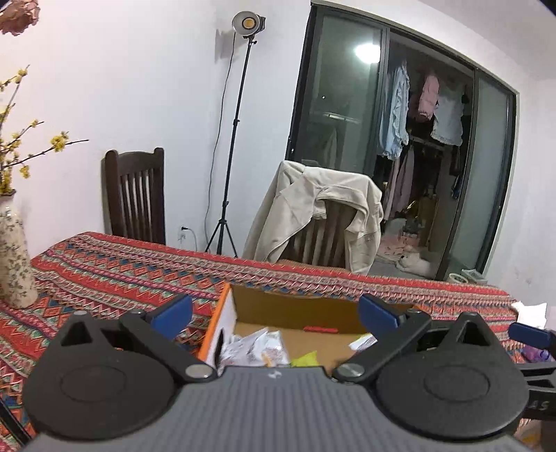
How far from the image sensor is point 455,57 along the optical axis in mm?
1577

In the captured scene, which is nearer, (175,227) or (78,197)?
(78,197)

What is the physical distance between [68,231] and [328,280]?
699 millimetres

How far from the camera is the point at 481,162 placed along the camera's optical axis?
1858mm

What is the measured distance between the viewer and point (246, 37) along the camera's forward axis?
4.602 ft

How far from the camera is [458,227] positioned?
2080 mm

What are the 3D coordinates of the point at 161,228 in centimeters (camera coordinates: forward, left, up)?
(108.3, 51.3, 1.2)

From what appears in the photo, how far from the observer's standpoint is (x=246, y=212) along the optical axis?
1.850 m

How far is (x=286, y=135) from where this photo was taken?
5.831 feet

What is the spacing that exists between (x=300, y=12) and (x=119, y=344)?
7.330 feet

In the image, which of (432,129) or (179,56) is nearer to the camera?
(179,56)

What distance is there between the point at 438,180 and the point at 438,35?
2420 millimetres

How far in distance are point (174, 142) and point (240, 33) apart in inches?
35.96

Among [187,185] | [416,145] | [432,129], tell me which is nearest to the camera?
[187,185]

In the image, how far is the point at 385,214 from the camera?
3.075 meters

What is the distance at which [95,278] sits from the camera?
424 millimetres

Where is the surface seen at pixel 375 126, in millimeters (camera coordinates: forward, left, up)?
(1816, -773, 820)

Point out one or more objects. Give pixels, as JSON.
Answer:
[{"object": "floral vase", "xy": [16, 257]}]
